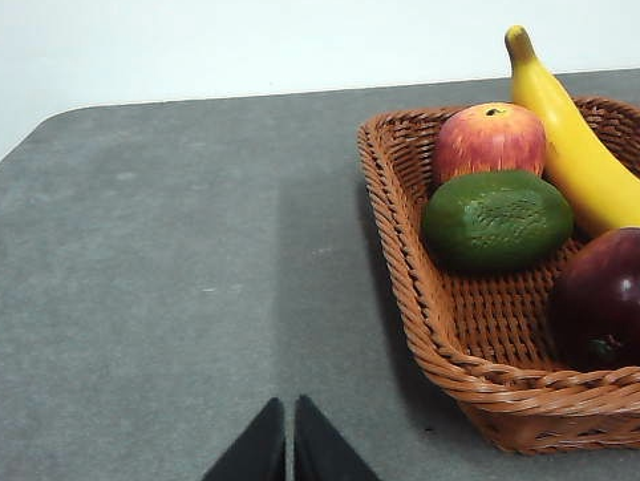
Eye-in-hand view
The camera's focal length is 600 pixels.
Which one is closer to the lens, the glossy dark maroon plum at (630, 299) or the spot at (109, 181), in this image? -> the glossy dark maroon plum at (630, 299)
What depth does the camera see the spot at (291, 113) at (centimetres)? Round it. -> 66 centimetres
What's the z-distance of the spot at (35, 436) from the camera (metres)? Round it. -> 0.27 metres
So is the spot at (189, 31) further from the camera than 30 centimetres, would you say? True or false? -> true
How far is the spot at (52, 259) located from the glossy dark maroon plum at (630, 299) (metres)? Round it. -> 0.35 metres
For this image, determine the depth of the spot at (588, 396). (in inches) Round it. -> 8 inches
